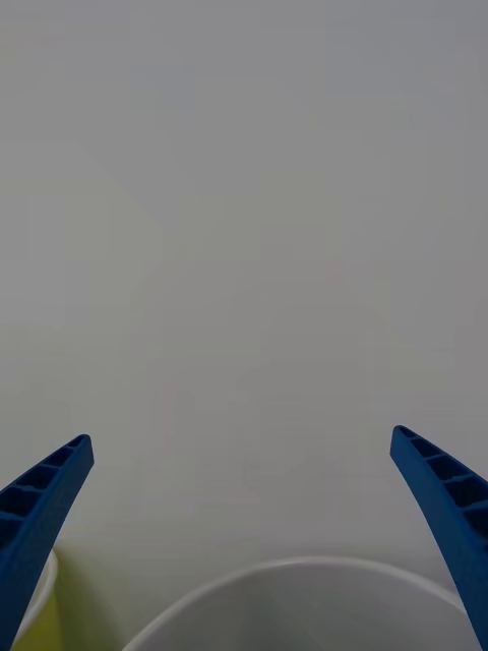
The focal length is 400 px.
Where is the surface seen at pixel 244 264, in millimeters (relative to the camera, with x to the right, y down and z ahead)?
(1, -43, 279)

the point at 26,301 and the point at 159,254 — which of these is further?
the point at 26,301

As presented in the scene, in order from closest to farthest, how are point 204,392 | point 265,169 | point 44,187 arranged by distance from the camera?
point 265,169, point 204,392, point 44,187

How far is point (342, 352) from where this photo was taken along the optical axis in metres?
0.262

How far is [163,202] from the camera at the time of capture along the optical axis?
0.297 m

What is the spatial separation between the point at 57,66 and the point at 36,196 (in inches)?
4.08

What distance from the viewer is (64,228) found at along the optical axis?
32.6 centimetres

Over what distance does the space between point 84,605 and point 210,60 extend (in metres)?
0.439

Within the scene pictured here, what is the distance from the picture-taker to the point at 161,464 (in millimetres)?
304

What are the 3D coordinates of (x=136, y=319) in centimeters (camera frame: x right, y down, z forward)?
(-8.2, -0.5, 31.1)

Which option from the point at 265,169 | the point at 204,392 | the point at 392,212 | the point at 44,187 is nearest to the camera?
the point at 392,212

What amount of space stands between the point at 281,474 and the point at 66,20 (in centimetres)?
38.2

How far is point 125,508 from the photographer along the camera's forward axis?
0.317 metres

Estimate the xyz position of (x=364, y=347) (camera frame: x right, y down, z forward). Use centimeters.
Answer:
(7.9, 1.4, 25.8)

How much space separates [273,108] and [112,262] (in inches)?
6.46

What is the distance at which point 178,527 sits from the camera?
0.304 metres

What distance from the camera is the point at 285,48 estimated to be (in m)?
0.262

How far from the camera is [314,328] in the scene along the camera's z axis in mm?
264

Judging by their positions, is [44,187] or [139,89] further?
[44,187]

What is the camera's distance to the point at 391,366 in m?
0.256

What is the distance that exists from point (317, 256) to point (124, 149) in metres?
0.171

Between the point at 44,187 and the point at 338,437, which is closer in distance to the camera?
the point at 338,437

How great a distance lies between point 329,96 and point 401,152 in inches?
2.34
